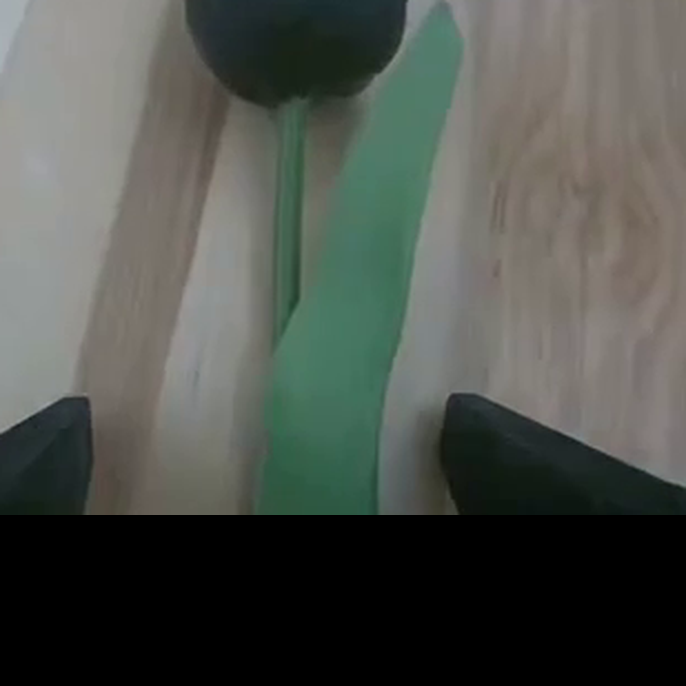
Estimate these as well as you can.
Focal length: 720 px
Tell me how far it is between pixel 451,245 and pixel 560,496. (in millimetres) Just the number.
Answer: 51
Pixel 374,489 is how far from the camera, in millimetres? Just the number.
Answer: 103
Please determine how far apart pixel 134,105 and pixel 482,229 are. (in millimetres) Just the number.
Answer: 64
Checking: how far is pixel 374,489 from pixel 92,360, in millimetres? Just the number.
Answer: 46
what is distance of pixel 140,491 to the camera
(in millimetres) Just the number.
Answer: 101
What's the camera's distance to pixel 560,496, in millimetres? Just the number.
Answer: 82
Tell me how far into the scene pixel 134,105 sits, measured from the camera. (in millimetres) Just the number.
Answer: 126
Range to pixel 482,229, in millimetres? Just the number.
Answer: 127
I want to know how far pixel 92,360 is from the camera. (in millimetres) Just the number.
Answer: 107
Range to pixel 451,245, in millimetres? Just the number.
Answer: 125
